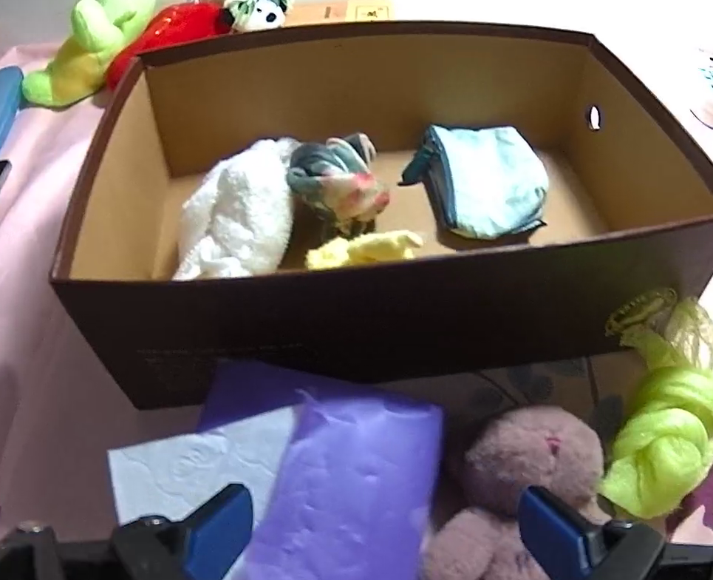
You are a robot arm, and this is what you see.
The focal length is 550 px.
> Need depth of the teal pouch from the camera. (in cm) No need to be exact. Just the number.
37
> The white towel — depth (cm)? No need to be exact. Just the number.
31
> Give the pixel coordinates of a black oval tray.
No black oval tray visible
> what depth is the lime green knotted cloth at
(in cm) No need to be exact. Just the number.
22
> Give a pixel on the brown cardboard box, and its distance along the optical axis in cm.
(x=396, y=320), 23 centimeters
